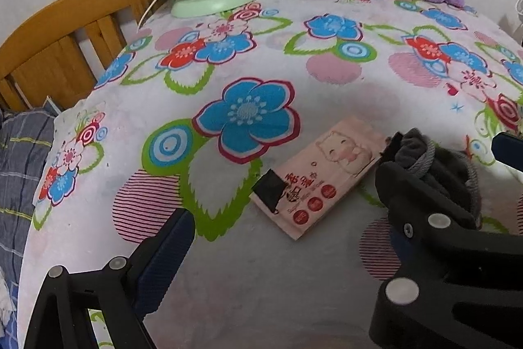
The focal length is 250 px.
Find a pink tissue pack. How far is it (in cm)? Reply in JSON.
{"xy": [325, 174], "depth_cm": 14.5}
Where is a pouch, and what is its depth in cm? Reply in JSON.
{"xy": [432, 162], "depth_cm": 11.5}
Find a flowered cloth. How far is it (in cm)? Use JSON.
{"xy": [329, 84], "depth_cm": 21.4}
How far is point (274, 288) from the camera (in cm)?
11.3
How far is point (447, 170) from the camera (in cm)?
11.4
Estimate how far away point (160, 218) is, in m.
0.14
